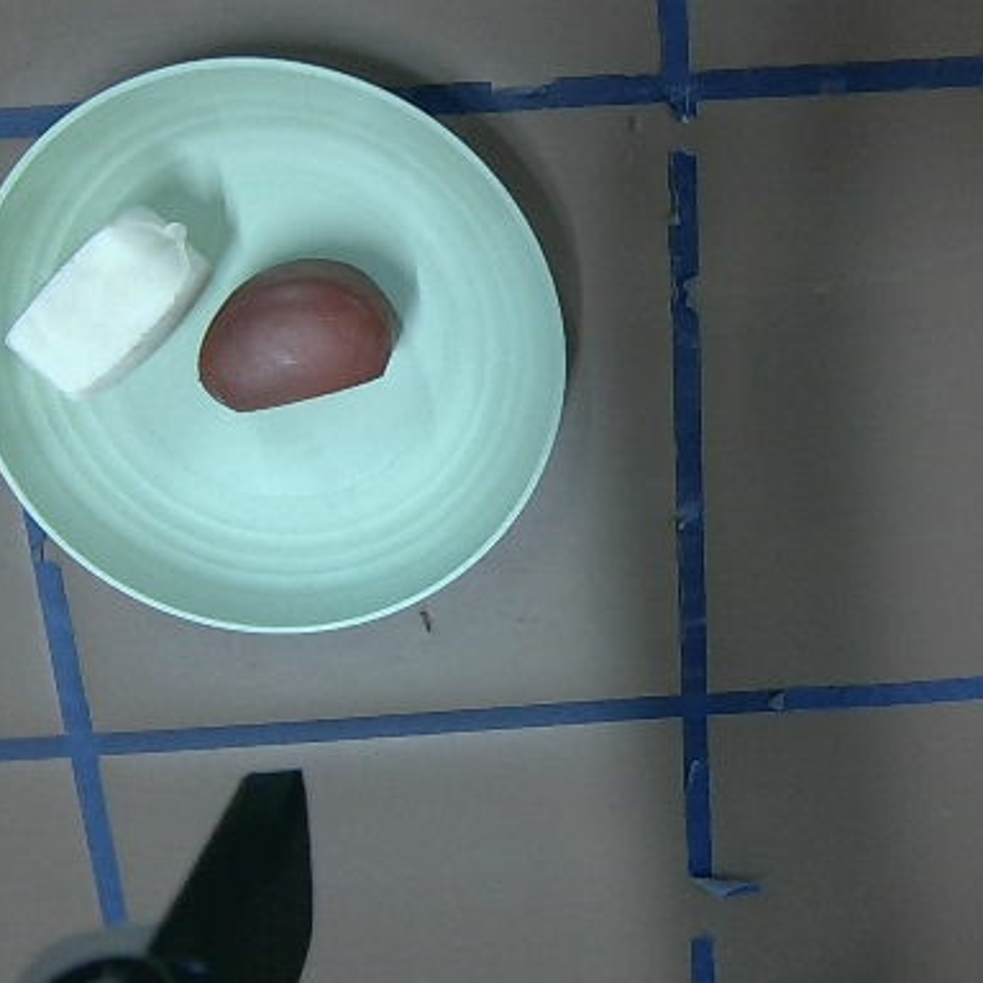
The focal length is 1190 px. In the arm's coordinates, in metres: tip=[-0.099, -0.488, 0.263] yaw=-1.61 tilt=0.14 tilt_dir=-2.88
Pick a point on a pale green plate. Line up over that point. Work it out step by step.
Pale green plate: pixel (321, 510)
Spot straight below the gripper: (576, 347)
Error right in the image ≈ -0.096 m
Error up in the image ≈ -0.059 m
Image right, in the arm's axes = (cos(yaw), sin(yaw)) = (cos(-1.61), sin(-1.61)) = (-0.039, -0.999)
Image up, in the arm's axes = (-sin(yaw), cos(yaw)) = (0.999, -0.039)
Move = error right * image right + error up * image up = -0.096 * (-0.039, -0.999) + (-0.059) * (0.999, -0.039) = (-0.055, 0.098) m
Goal = tip + move = (-0.099, -0.488) + (-0.055, 0.098) = (-0.154, -0.390) m
Length of the move = sqrt((-0.055)^2 + 0.098^2) = 0.112 m
Already lined up (within 0.02 m)? 0.112 >= 0.02, so no
